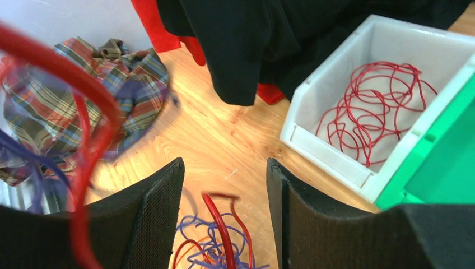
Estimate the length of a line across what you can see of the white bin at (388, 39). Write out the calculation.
True size ≈ 18.5 cm
Edges: (319, 166), (427, 27)
Apparent size = √((427 - 319)² + (166 - 27)²) = 176 px
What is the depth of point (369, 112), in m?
0.302
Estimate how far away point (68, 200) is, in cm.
39.7
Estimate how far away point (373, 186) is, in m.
0.222
